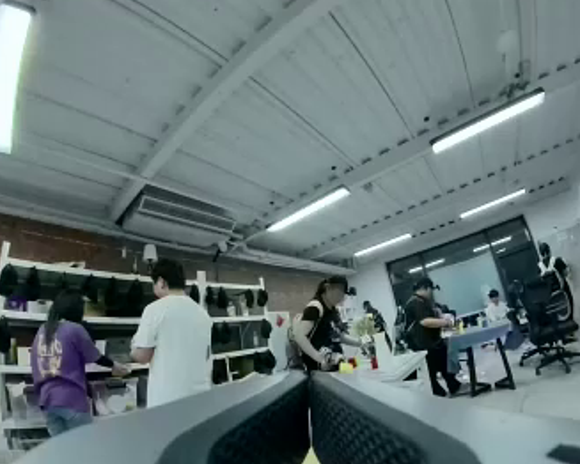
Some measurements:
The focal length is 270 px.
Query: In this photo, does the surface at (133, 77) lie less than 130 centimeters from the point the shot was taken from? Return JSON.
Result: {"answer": false}
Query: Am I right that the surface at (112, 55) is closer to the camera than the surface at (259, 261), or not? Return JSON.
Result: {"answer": true}
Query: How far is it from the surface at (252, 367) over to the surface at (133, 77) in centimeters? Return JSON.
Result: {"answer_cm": 333}
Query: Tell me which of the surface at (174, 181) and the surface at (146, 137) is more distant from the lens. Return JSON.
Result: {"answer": "surface at (174, 181)"}
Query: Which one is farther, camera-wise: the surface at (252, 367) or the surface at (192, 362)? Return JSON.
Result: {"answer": "surface at (252, 367)"}
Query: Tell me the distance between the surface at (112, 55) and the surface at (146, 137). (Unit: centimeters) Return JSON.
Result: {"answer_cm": 85}
